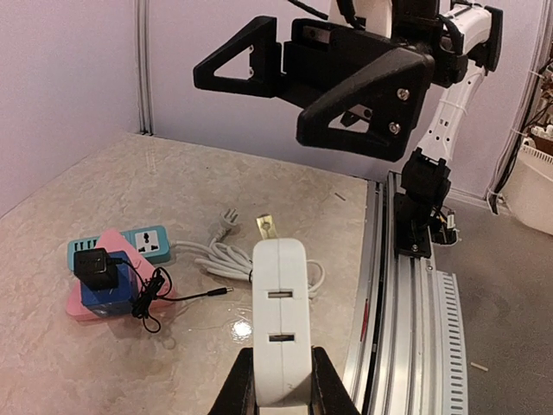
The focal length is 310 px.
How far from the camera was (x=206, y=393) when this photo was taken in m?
0.285

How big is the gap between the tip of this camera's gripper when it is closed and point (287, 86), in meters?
0.202

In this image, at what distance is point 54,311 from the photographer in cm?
32.9

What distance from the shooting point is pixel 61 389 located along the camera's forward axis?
0.247 metres

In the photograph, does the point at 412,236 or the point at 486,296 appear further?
the point at 412,236

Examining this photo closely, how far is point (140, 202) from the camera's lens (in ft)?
1.816

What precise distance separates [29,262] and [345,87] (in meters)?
0.533

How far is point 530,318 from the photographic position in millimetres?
376

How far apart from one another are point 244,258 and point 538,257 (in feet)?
2.125

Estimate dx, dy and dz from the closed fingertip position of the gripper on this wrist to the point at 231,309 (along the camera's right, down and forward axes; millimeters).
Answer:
(-62, 82, 289)

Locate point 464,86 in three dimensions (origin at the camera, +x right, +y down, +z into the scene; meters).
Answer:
(0.310, -0.201, 0.413)

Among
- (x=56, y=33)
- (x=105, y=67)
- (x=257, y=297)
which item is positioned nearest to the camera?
(x=257, y=297)

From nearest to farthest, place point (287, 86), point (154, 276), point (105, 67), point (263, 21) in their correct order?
point (263, 21) → point (287, 86) → point (154, 276) → point (105, 67)

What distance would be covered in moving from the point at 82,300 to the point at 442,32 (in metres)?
0.455

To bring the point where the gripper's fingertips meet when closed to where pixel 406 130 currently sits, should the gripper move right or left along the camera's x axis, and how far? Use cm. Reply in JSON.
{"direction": "right", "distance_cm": 7.0}

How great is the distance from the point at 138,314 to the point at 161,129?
74.2cm

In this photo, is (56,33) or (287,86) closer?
(287,86)

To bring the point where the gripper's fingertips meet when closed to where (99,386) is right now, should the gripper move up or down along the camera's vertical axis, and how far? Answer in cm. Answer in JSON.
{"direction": "down", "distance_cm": 15.2}

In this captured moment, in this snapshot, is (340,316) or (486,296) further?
(486,296)

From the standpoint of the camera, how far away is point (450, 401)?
0.278m

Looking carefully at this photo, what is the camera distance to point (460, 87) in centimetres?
41.8

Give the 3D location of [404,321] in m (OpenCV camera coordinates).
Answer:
(0.178, 0.158, 0.382)

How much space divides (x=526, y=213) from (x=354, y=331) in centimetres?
58.8

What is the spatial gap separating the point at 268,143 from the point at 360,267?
47.0 cm

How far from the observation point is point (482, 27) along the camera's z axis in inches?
12.31

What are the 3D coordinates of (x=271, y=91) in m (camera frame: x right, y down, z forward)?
(-0.005, -0.091, 0.228)

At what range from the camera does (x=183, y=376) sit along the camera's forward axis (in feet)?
0.977
